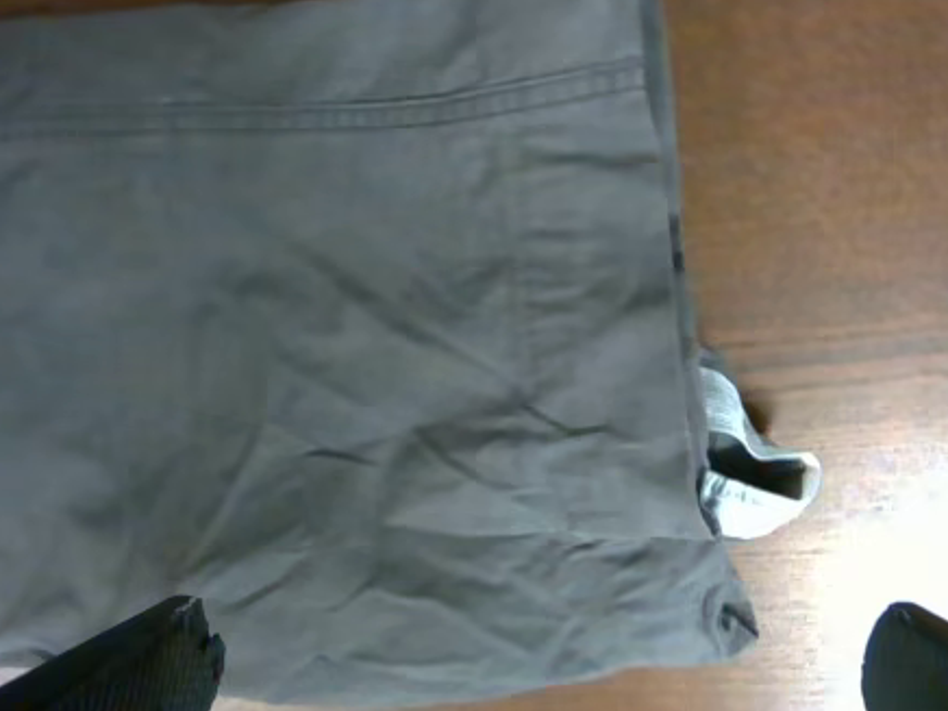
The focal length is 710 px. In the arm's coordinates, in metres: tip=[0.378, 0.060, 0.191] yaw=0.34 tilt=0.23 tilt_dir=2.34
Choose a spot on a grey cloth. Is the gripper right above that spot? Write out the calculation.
Grey cloth: at (272, 335)
Going straight down, the gripper lands at: (589, 357)
Error right in the image: about -0.136 m
Error up in the image: about 0.006 m
Image right, in the arm's axes = (cos(yaw), sin(yaw)) = (cos(0.34), sin(0.34)) = (0.943, 0.333)
Image up, in the arm's axes = (-sin(yaw), cos(yaw)) = (-0.333, 0.943)
Move = error right * image right + error up * image up = -0.136 * (0.943, 0.333) + 0.006 * (-0.333, 0.943) = (-0.130, -0.040) m
Goal = tip + move = (0.378, 0.060) + (-0.130, -0.040) = (0.248, 0.020) m
Length of the move = sqrt((-0.130)^2 + (-0.040)^2) = 0.136 m
Lined up (within 0.02 m)? 0.136 >= 0.02, so no
